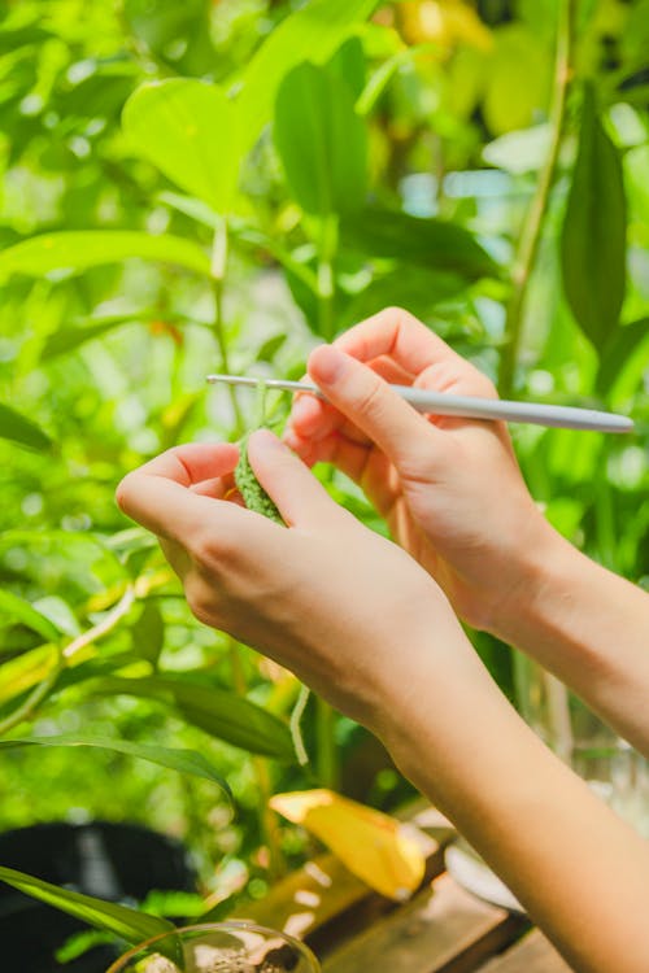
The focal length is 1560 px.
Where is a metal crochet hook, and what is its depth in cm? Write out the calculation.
Position in the image: (464, 406)
Opposite edges: (207, 379), (631, 426)
Size in pixels = sqrt((631 - 207)**2 + (426 - 379)**2) = 427 px
Actual size ~ 16.0 cm
Distance = focal length * actual size / size in pixels = 1560 * 16.0 / 427 = 58.5 cm
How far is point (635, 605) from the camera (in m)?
0.60
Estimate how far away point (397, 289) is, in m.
0.74
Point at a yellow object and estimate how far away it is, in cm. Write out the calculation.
Position in the image: (358, 840)
Opposite edges: (277, 794), (422, 880)
Size in pixels = sqrt((422 - 277)**2 + (880 - 794)**2) = 169 px
Actual size ~ 7.6 cm
Distance = focal length * actual size / size in pixels = 1560 * 7.6 / 169 = 70.2 cm
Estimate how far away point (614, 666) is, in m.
0.59
